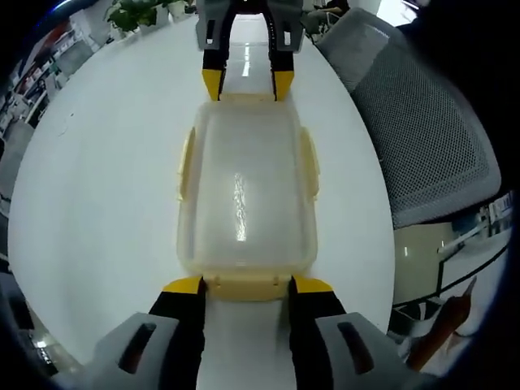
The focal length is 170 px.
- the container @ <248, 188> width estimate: 112 mm
